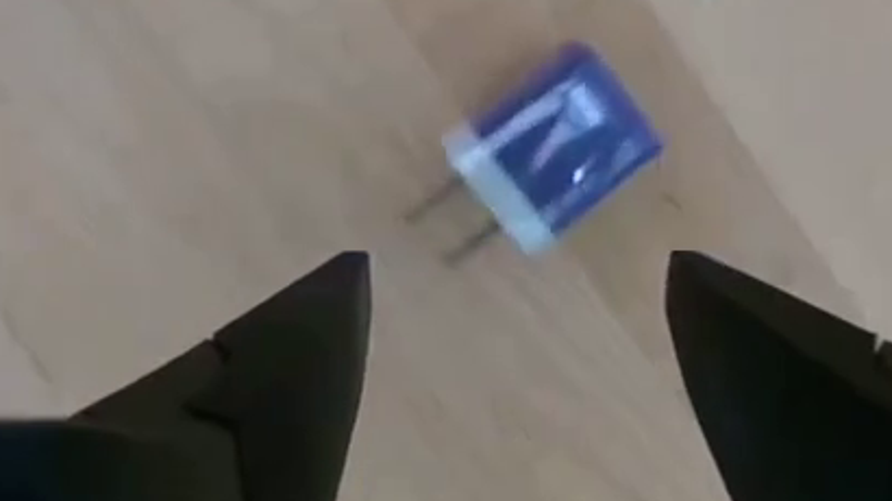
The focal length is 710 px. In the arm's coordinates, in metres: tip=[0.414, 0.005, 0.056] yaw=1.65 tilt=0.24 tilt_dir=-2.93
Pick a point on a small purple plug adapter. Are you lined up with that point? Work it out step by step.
Small purple plug adapter: pixel (551, 164)
Spot straight below the gripper: (508, 222)
Offset right in the picture ≈ 0.008 m
Offset up in the picture ≈ 0.012 m
Picture right, in the arm's axes = (cos(yaw), sin(yaw)) = (cos(1.65), sin(1.65)) = (-0.079, 0.997)
Picture up, in the arm's axes = (-sin(yaw), cos(yaw)) = (-0.997, -0.079)
Move = offset right × picture right + offset up × picture up = 0.008 × (-0.079, 0.997) + 0.012 × (-0.997, -0.079) = (-0.013, 0.007) m
Target = tip + move = (0.414, 0.005) + (-0.013, 0.007) = (0.401, 0.012) m
Length of the move = √((-0.013)² + 0.007²) = 0.015 m
Lined up (within 0.02 m)? 0.015 < 0.02, so yes
